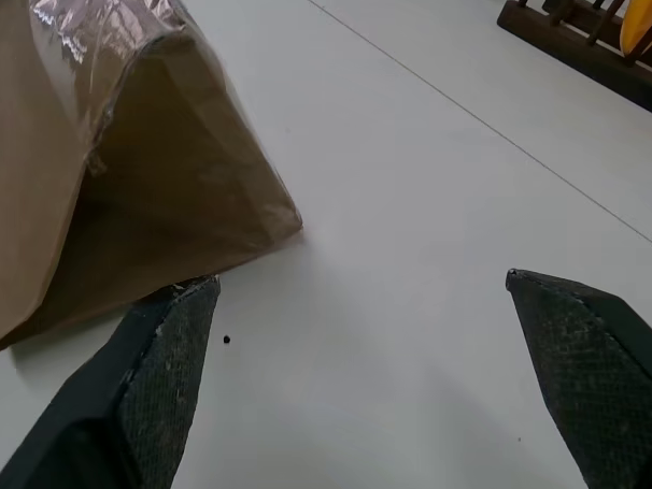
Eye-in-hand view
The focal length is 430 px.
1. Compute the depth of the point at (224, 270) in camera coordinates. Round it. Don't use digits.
sixteen centimetres
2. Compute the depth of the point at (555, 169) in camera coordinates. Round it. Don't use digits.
twenty-seven centimetres
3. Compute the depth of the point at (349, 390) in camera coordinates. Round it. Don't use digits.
fifteen centimetres
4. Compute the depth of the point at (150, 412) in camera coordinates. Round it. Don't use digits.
six centimetres
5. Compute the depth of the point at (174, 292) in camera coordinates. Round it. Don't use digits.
eight centimetres
